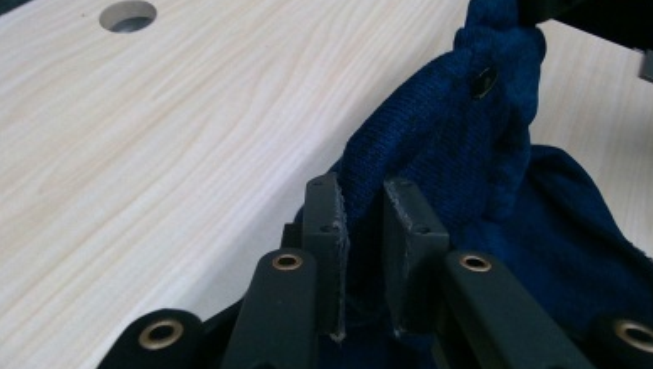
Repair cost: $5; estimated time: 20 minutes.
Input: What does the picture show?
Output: A black robotic gripper is at a piece of dark blue fabric over a light wood-grain table, with another dark device at the top right.
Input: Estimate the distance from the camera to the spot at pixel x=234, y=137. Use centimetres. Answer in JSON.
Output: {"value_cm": 26.5}
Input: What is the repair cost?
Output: The repair cost is $5.
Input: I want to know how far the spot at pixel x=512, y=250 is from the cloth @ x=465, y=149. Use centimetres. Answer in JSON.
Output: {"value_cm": 9.0}
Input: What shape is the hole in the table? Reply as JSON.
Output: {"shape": "round"}
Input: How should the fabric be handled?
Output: Grip gently, avoid snagging it.
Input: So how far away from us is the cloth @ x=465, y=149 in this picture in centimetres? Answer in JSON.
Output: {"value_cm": 15.9}
